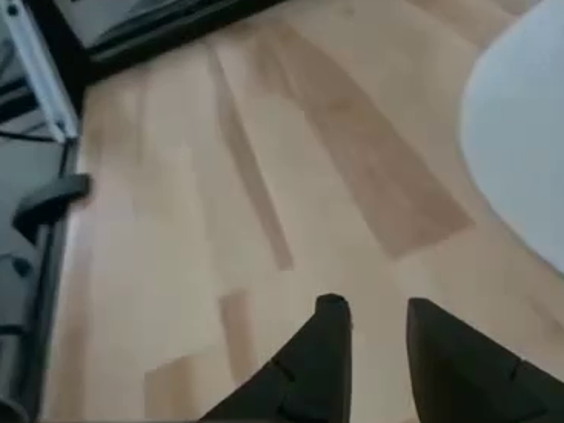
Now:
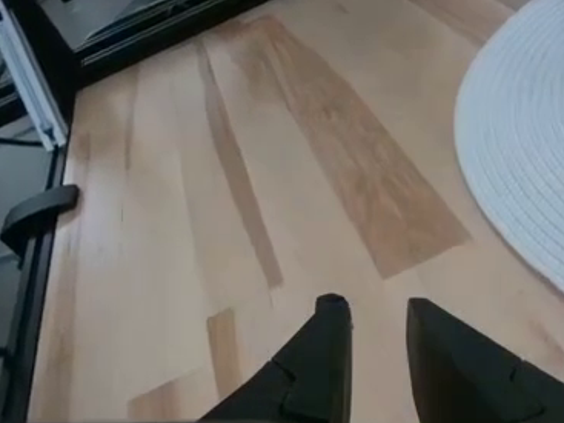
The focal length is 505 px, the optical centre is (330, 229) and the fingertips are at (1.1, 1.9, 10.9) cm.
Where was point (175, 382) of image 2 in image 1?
[189, 358]
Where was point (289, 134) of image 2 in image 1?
[299, 128]
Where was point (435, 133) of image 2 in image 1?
[440, 129]
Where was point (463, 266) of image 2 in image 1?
[467, 249]
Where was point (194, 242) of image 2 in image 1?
[205, 228]
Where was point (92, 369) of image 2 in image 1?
[108, 346]
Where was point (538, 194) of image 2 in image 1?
[539, 186]
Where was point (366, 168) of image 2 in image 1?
[374, 160]
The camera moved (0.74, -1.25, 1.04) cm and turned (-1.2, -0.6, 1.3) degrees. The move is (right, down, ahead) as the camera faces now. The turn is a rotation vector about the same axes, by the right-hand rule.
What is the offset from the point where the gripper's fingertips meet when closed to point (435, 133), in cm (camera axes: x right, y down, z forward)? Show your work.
In image 1: (440, 129)
Lens distortion: small
Without the rotation = (440, 129) rotated by (1.2, 0.6, -1.3) degrees = (444, 115)
Shift in y = 115 - 133 = -18 px
Pixels from centre = 115 - 229 = -114 px
Depth = (focal length * move down - pixels from centre * move ahead) / shift = (505 * (-1.25) - (-114) * 1.04) / (-18) = (-631.25 - (-118.56)) / (-18) = -512.69 / (-18) = 28.5 cm
Right of the camera = (x - centre x) * depth / focal length = (435 - 330) * 28.5 / 505 = 5.9 cm
Down from the camera = (y - centre y) * depth / focal length = (133 - 229) * 28.5 / 505 = -5.4 cm
Offset = (right, down, depth) - fingertips = (5.9, -5.4, 28.5) - (1.1, 1.9, 10.9) = (4.8, -7.3, 17.6) cm
Would the fingertips close on that exact spot? no
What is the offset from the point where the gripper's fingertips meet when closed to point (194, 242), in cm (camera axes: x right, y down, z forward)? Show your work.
In image 1: (205, 228)
Lens distortion: small
Without the rotation = (205, 228) rotated by (1.2, 0.6, -1.3) degrees = (210, 220)
Shift in y = 220 - 242 = -22 px
Pixels from centre = 220 - 229 = -9 px
Depth = (focal length * move down - pixels from centre * move ahead) / shift = (505 * (-1.25) - (-9) * 1.04) / (-22) = (-631.25 - (-9.36)) / (-22) = -621.89 / (-22) = 28.3 cm
Right of the camera = (x - centre x) * depth / focal length = (194 - 330) * 28.3 / 505 = -7.6 cm
Down from the camera = (y - centre y) * depth / focal length = (242 - 229) * 28.3 / 505 = 0.7 cm
Offset = (right, down, depth) - fingertips = (-7.6, 0.7, 28.3) - (1.1, 1.9, 10.9) = (-8.7, -1.2, 17.4) cm
Would the fingertips close on that exact spot? no
